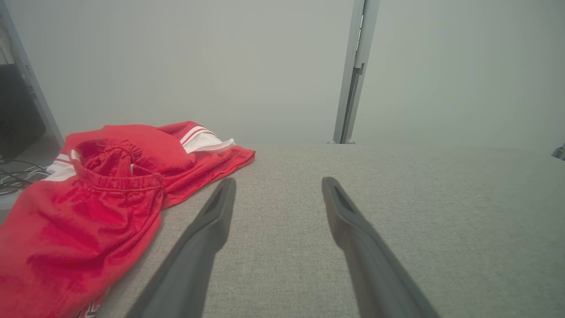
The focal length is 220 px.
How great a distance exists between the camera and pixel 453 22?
24.32 inches

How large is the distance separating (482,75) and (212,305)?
96.7 centimetres

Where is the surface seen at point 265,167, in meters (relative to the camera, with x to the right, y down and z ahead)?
(-0.026, 0.023, 0.360)

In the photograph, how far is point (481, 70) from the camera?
0.685 m

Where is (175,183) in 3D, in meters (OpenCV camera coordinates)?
(-0.137, 0.038, 0.282)

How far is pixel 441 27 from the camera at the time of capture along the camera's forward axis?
2.050 ft

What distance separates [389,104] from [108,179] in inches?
30.66

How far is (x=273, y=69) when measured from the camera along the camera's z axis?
66.5 cm

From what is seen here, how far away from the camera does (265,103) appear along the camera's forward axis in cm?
71.5

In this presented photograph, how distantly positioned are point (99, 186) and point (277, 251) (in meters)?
0.194

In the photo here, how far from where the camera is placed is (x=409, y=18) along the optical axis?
0.615 meters

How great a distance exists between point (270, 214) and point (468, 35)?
817mm

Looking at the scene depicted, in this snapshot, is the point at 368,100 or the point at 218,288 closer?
the point at 218,288

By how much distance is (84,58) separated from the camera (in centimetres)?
61.7

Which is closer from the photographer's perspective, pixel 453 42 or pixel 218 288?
pixel 218 288

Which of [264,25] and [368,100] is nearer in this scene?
[264,25]

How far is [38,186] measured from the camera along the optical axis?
0.739 ft
